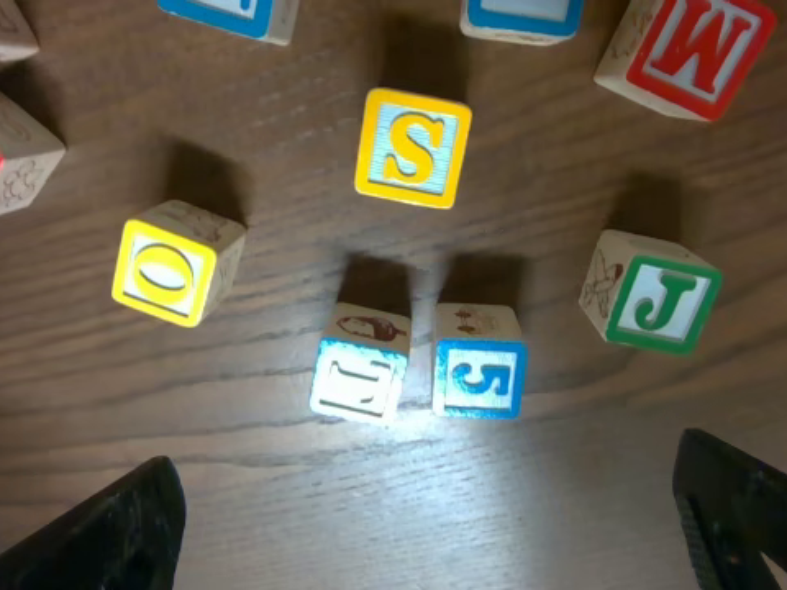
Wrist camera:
the depth at the yellow-faced cube located at (413, 125)?
a: 15 cm b: 9 cm
a
1 cm wide hole, the yellow-faced cube located at (413, 125) pass or not
a: No b: Yes
a
